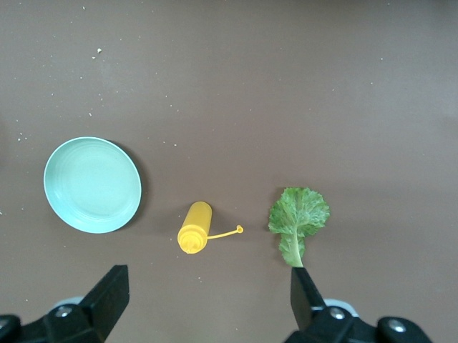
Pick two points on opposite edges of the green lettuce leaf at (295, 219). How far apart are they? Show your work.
Physical size ≈ 13.9 cm
Edge pixels: (279, 250), (311, 190)
Apparent size = √((311 - 279)² + (250 - 190)²) = 68 px
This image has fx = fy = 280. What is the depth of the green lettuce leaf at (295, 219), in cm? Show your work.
Depth = focal length · physical size / apparent size = 280 · 13.9 / 68 = 57.2 cm
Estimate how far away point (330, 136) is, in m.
0.540
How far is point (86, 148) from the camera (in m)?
0.552
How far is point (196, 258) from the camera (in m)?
0.597
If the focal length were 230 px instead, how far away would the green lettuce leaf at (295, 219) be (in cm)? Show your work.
Depth = focal length · physical size / apparent size = 230 · 13.9 / 68 = 47.0 cm
